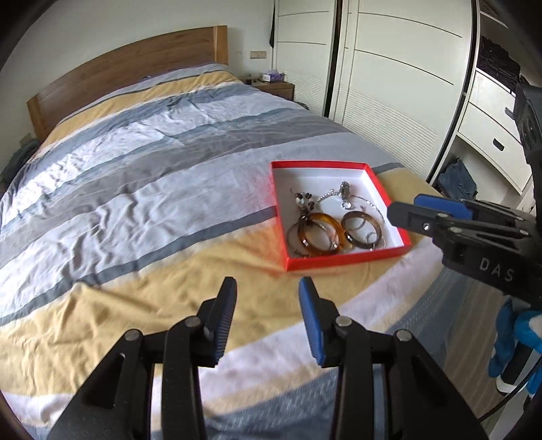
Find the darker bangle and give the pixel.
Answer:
(361, 226)

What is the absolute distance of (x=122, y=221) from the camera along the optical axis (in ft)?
1.07

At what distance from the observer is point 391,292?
24.8 cm

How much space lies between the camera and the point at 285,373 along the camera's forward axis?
0.18 m

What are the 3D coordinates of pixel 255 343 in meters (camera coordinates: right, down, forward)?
(-0.014, 0.133, 0.212)

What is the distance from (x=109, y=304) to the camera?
220mm

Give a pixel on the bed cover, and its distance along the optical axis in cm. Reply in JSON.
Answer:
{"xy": [136, 190], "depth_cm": 38.2}

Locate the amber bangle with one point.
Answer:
(319,234)

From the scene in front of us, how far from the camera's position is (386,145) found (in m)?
1.08

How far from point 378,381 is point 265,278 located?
7.89 inches

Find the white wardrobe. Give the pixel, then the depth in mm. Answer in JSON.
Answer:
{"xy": [400, 78], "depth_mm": 752}

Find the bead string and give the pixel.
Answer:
(302, 200)

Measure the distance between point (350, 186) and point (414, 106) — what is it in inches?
36.53

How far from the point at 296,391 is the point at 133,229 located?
35.1 cm

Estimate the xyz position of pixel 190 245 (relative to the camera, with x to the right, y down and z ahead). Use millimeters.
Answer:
(-117, 27, 297)

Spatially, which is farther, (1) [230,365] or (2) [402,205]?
(1) [230,365]

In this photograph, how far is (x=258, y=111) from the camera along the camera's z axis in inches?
27.19

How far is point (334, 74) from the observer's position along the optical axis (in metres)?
1.15

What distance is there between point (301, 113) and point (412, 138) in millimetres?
724

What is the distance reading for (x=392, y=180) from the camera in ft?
1.38

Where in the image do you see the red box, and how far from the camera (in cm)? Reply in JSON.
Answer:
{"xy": [348, 257], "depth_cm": 26.6}

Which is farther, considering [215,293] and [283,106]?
[283,106]
